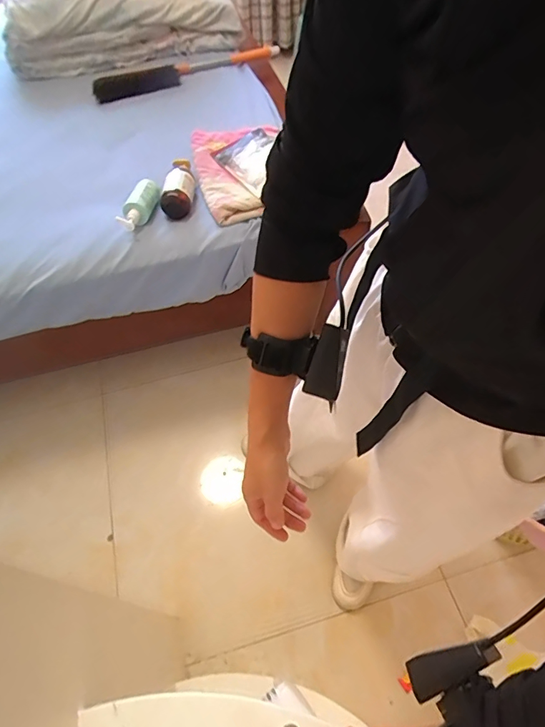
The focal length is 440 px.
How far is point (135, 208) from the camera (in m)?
1.00
